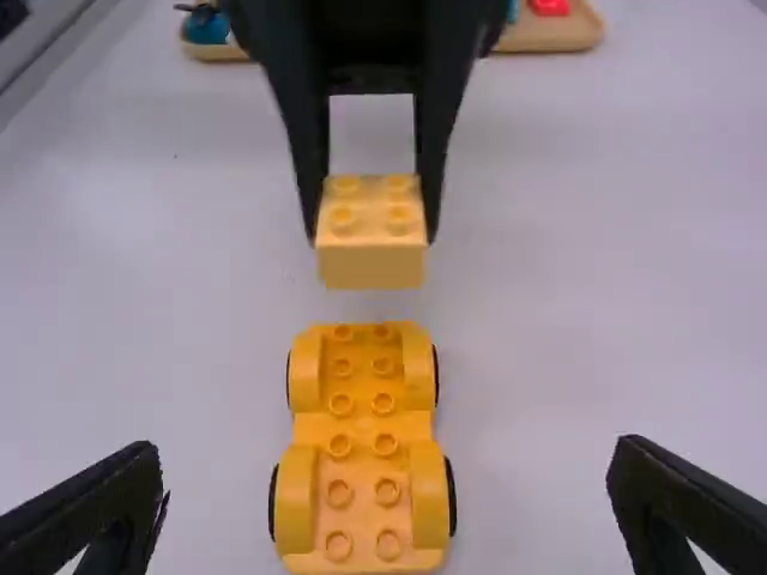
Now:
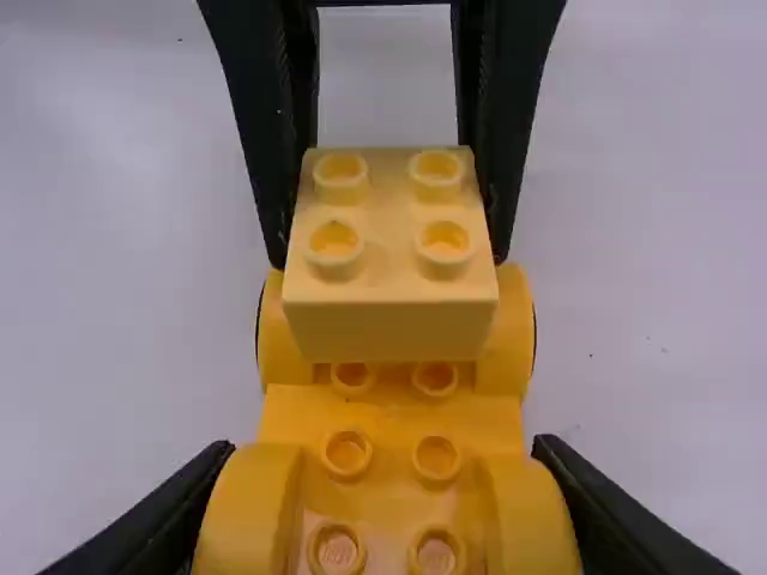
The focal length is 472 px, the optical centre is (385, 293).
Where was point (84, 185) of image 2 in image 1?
[122, 285]
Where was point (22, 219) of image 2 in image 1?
[86, 314]
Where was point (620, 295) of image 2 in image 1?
[471, 337]
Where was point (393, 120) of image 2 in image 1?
hidden
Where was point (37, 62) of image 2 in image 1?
[74, 186]
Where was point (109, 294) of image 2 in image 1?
[150, 361]
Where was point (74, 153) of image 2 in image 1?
[112, 261]
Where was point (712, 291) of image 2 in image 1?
[531, 329]
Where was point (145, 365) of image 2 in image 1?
[178, 405]
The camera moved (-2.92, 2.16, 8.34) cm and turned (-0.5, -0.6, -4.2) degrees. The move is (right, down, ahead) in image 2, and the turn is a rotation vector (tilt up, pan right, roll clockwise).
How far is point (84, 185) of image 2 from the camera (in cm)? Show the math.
Match in image 1: (122, 285)
Lens distortion: small
Corrected for the turn = (122, 285) rotated by (0.5, 0.6, 4.2) degrees = (130, 262)
Parallax in y = 262 - 185 = 77 px
Pixels from centre = 262 - 293 = -31 px
Depth = (focal length · move down - pixels from centre · move ahead) / parallax = (472 · 2.16 - (-31) · 8.34) / 77 = (1019.52 - (-258.54)) / 77 = 1278.06 / 77 = 16.6 cm
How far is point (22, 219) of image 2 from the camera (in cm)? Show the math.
Match in image 1: (86, 314)
Lens distortion: small
Corrected for the turn = (86, 314) rotated by (0.5, 0.6, 4.2) degrees = (92, 288)
Parallax in x = 92 - 22 = 70 px
Pixels from centre = 92 - 385 = -293 px
Depth = (focal length · move right - pixels from centre · move ahead) / parallax = (472 · (-2.92) - (-293) · 8.34) / 70 = (-1378.24 - (-2443.62)) / 70 = 1065.38 / 70 = 15.2 cm
